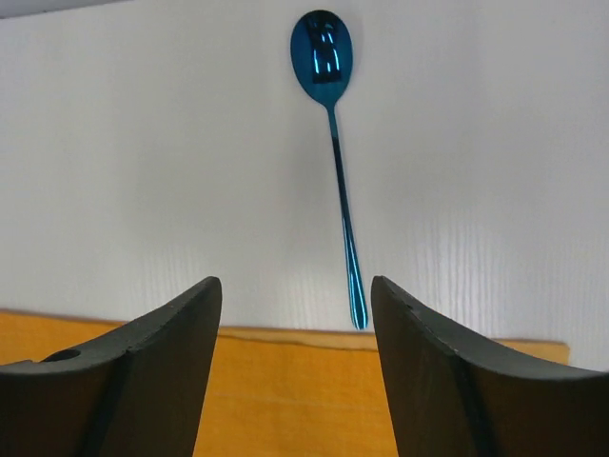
Let me know the depth of the spot at column 219, row 251.
A: 0.271 metres
B: 0.482 metres
A

Which has the larger depth value, the spot at column 552, row 90 or the spot at column 148, row 190?
A: the spot at column 552, row 90
B: the spot at column 148, row 190
B

From the viewpoint of this shot, is the spot at column 92, row 390 under 0.12 metres away?
A: Yes
B: No
A

I want the one farther from the camera, the spot at column 24, row 205 or the spot at column 567, row 113.
A: the spot at column 567, row 113
B: the spot at column 24, row 205
B

is the spot at column 550, row 193 closer than 0.1 metres to the camera
A: No
B: Yes
A

